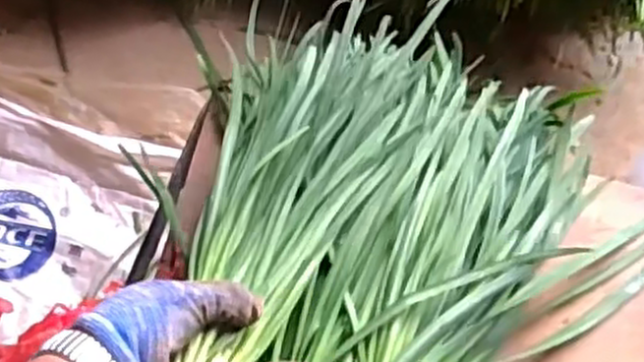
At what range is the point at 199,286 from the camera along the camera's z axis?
485 mm

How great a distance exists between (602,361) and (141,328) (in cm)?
39.6

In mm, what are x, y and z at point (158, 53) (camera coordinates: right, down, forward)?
(-221, -173, 1045)

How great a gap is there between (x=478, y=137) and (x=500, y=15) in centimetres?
39.2

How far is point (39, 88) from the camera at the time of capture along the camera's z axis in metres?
0.968

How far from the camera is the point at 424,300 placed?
0.594 meters

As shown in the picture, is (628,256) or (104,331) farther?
(628,256)

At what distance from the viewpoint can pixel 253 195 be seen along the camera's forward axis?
585mm

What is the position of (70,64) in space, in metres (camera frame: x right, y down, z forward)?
(-0.337, -0.157, 1.016)

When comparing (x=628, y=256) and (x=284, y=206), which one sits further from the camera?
(x=628, y=256)

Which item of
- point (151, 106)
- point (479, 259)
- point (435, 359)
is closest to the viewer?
point (435, 359)

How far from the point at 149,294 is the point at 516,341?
31.8cm

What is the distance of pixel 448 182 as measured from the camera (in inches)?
26.59

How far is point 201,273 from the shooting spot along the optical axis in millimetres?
525

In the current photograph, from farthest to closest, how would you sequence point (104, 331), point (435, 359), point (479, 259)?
point (479, 259)
point (435, 359)
point (104, 331)

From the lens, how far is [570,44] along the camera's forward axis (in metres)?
1.123

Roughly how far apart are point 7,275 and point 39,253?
4.6 cm

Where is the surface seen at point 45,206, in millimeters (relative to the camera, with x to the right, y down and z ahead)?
(-329, 30, 899)

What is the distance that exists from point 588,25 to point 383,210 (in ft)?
2.004

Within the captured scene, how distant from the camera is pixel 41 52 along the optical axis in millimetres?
1031

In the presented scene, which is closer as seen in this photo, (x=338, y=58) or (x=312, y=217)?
(x=312, y=217)

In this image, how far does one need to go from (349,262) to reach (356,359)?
0.075 m

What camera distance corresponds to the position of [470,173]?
693mm
